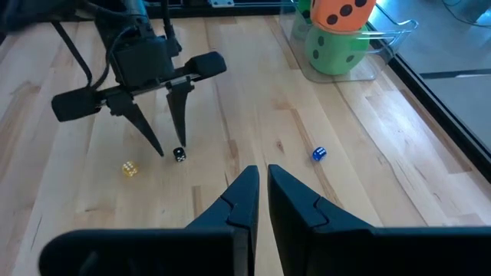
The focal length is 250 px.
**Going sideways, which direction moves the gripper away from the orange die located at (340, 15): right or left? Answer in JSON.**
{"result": "left"}

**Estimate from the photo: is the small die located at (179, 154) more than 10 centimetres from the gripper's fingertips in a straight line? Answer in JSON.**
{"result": true}

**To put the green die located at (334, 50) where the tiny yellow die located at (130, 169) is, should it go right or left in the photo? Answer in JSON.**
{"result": "left"}

